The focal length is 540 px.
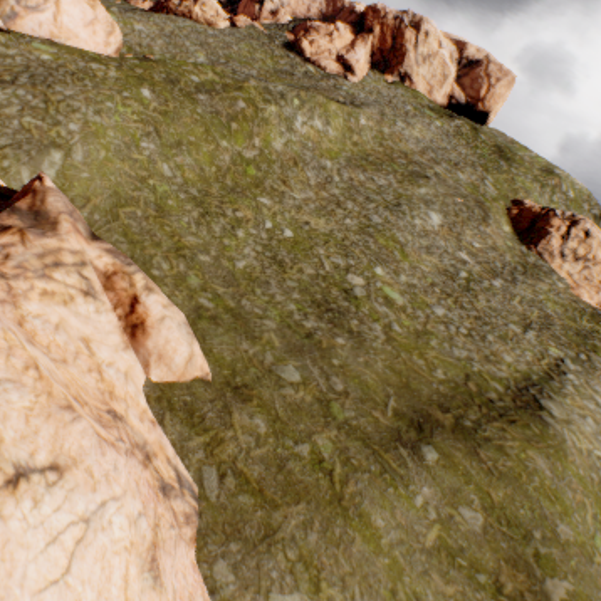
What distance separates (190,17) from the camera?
69.2 metres

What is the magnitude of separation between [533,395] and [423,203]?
2405 cm

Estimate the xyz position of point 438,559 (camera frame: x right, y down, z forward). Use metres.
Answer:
(4.49, 8.44, 20.11)

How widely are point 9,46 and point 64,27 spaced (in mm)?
7153

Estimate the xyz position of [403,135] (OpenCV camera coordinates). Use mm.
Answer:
(12598, -20798, 65635)

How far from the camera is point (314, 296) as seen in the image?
32468mm

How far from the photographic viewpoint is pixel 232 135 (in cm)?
4100

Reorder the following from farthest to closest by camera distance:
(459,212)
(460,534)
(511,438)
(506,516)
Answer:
(459,212) > (511,438) > (506,516) > (460,534)

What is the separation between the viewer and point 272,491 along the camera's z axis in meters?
18.5

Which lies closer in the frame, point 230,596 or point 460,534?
point 230,596

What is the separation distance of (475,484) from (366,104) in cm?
5484

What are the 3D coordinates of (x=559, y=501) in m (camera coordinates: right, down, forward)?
(10.66, 8.05, 25.26)

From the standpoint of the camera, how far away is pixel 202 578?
14986mm

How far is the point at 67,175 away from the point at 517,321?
32789 millimetres

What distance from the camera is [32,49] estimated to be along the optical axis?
34.0m

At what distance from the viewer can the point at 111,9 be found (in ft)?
200

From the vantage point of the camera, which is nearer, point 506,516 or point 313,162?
point 506,516

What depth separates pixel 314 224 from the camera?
133 ft

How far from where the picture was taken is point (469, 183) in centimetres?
6360

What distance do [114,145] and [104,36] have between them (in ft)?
60.4

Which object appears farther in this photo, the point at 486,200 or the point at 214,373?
the point at 486,200

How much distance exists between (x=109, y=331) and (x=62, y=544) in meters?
11.1

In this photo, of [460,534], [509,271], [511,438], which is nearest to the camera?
[460,534]
